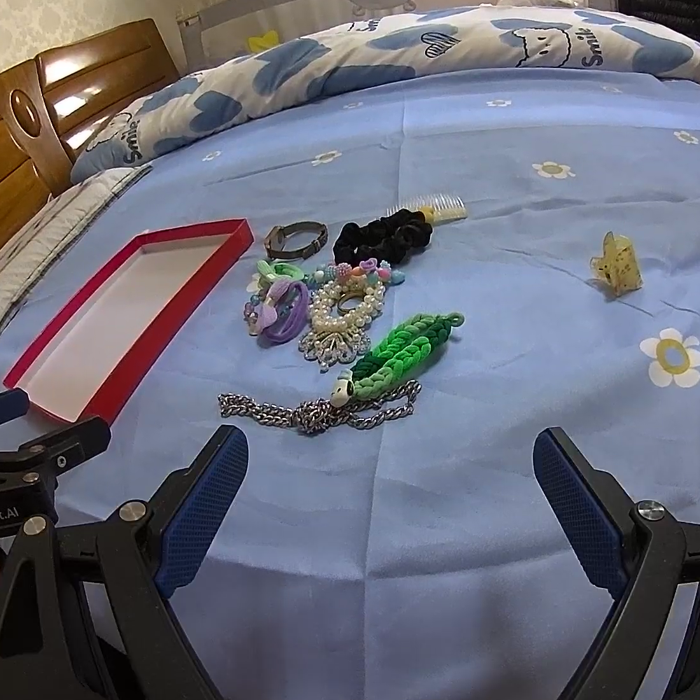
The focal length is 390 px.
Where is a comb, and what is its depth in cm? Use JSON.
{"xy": [436, 206], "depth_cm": 38.3}
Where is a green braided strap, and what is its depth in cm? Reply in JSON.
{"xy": [405, 352], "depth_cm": 22.5}
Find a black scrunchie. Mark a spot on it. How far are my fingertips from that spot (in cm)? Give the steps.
Where the fingertips would meet: at (390, 427), depth ~ 12.9 cm
Black scrunchie: at (382, 235), depth ~ 34.5 cm
Forward = object depth - fingertip depth = 34.5 - 12.9 = 21.6 cm
Right of the fingertips ~ -0.5 cm
Down from the fingertips ~ -11.1 cm
Distance = sqrt(forward**2 + right**2 + down**2) = sqrt(21.6**2 + (-0.5)**2 + (-11.1)**2) = 24.3 cm
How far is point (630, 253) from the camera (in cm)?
23.5
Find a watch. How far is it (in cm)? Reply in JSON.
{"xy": [294, 238], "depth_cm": 39.9}
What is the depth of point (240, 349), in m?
0.285
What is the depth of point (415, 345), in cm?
22.7
